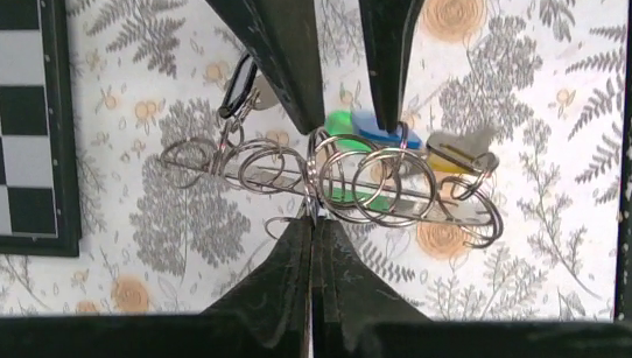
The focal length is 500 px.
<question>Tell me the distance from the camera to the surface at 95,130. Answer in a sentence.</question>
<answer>The image puts the surface at 95,130 at a depth of 0.364 m.</answer>
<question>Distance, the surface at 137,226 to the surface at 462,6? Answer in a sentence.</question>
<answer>The straight-line distance between the surface at 137,226 and the surface at 462,6 is 0.275 m.</answer>
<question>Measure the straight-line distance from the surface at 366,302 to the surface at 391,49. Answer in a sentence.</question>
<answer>distance from the surface at 366,302 to the surface at 391,49 is roughly 0.059 m</answer>
